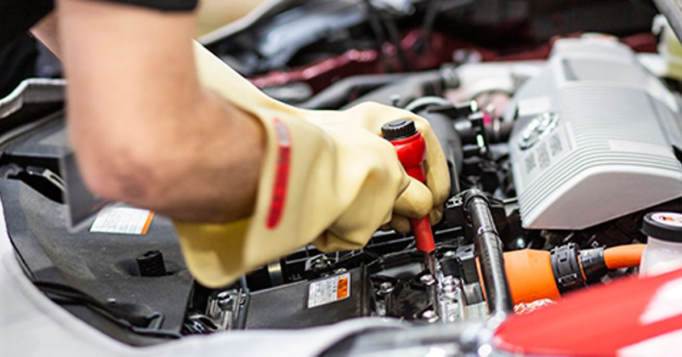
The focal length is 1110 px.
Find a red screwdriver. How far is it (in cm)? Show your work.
Pixel: (412, 167)
Opposite edges: (400, 119), (429, 252)
Size in the image = sqrt((429 - 400)**2 + (252 - 119)**2) = 136 px
Physical size ~ 14.3 cm
Distance from the camera = focal length * physical size / size in the image = 1110 * 14.3 / 136 = 116.7 cm
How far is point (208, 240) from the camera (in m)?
0.992
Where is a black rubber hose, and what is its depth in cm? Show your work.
Pixel: (489, 252)
Opposite edges: (474, 189), (502, 316)
Size in the image = sqrt((502 - 474)**2 + (316 - 189)**2) = 130 px
Physical size ~ 13.3 cm
Distance from the camera = focal length * physical size / size in the image = 1110 * 13.3 / 130 = 113.6 cm
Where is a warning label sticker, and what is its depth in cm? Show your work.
Pixel: (122, 221)
Opposite edges: (92, 223), (153, 217)
Size in the image = sqrt((153 - 92)**2 + (223 - 217)**2) = 61 px
Physical size ~ 7.1 cm
Distance from the camera = focal length * physical size / size in the image = 1110 * 7.1 / 61 = 129.2 cm
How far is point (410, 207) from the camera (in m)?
1.155
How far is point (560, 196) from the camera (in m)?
1.248
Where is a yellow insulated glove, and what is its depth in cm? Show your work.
Pixel: (310, 182)
Opposite edges: (175, 223), (439, 146)
Size in the image = sqrt((439 - 175)**2 + (223 - 146)**2) = 275 px
Physical size ~ 24.9 cm
Distance from the camera = focal length * physical size / size in the image = 1110 * 24.9 / 275 = 100.5 cm
